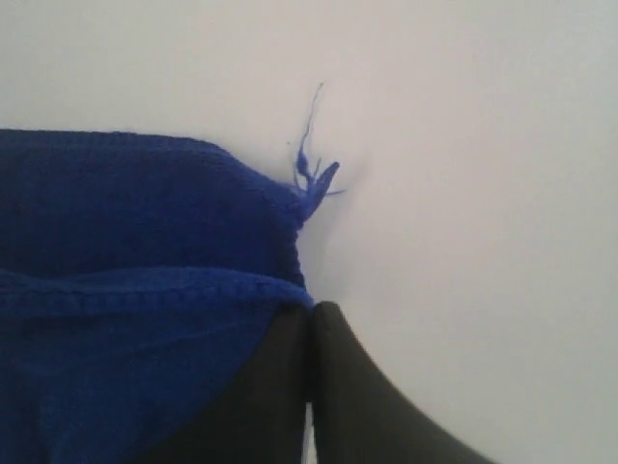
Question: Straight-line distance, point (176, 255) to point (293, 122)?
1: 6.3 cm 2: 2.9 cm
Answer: 1

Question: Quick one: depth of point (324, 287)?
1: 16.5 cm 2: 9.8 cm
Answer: 1

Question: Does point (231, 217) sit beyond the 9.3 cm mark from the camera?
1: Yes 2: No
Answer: 1

